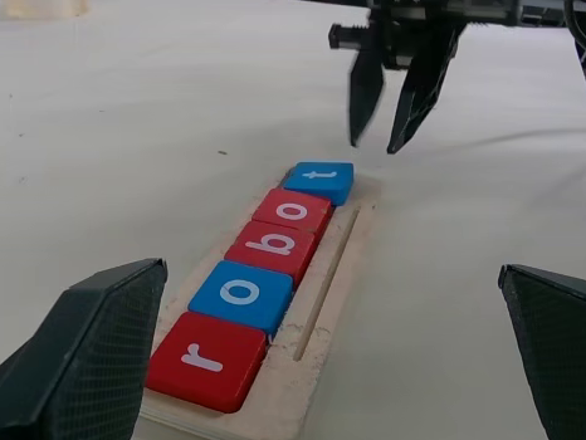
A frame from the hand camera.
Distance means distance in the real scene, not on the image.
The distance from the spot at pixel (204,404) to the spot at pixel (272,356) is one inch.
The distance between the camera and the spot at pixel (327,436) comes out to five inches.
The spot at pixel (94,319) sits three inches from the camera.
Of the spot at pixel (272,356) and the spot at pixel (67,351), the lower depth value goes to the spot at pixel (67,351).
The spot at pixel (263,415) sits five inches from the camera.
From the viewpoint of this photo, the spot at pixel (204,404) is five inches away.
